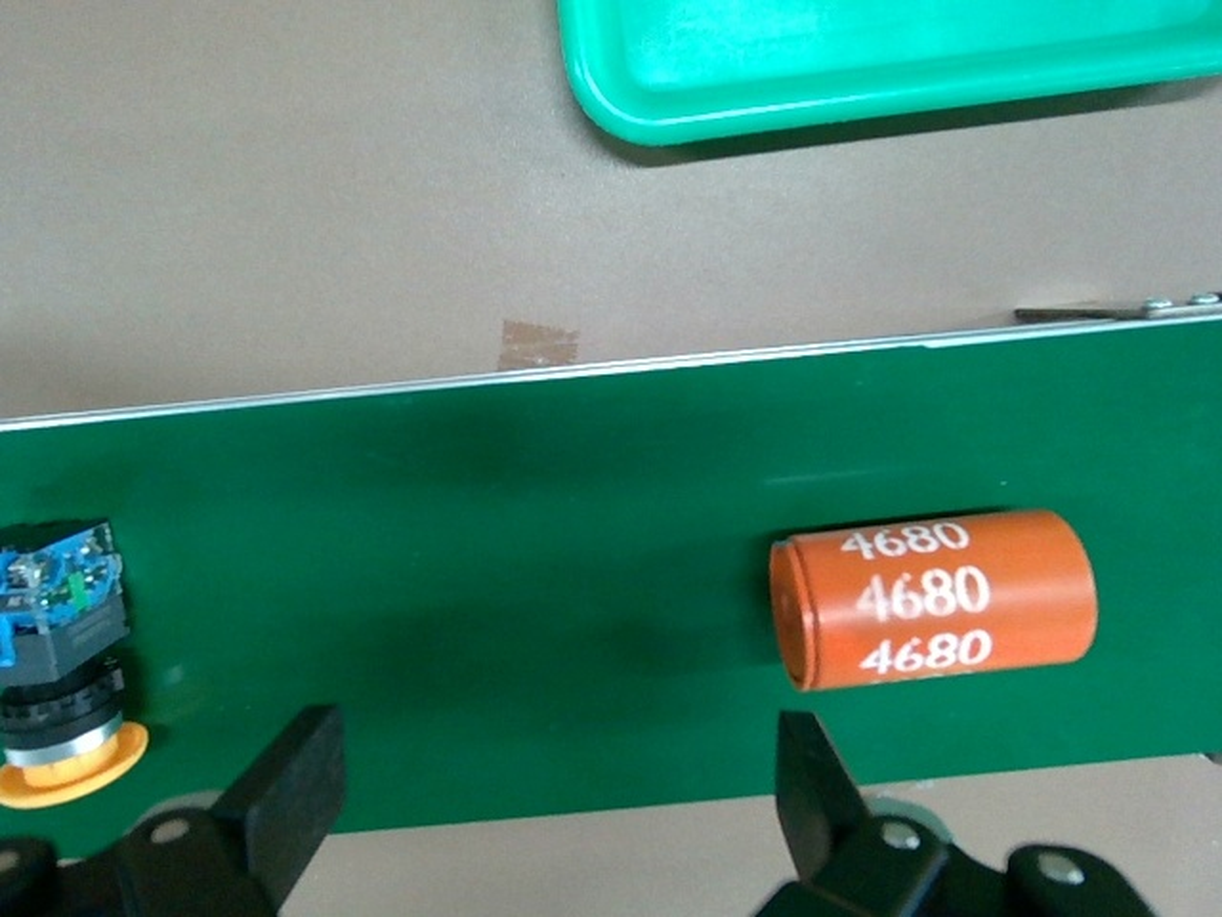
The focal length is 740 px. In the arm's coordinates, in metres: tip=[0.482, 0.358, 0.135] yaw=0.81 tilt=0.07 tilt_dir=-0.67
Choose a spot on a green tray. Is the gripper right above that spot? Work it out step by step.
Green tray: pixel (669, 71)
Spot straight below the gripper: (577, 608)
Offset right in the picture: about 0.034 m
Offset up in the picture: about 0.177 m
Picture right, in the arm's axes = (cos(yaw), sin(yaw)) = (cos(0.81), sin(0.81)) = (0.689, 0.724)
Picture up, in the arm's axes = (-sin(yaw), cos(yaw)) = (-0.724, 0.689)
Move = offset right * picture right + offset up * picture up = 0.034 * (0.689, 0.724) + 0.177 * (-0.724, 0.689) = (-0.105, 0.147) m
Target = tip + move = (0.482, 0.358) + (-0.105, 0.147) = (0.377, 0.505) m
Length of the move = sqrt((-0.105)^2 + 0.147^2) = 0.181 m
Lined up (within 0.02 m)? 0.181 >= 0.02, so no
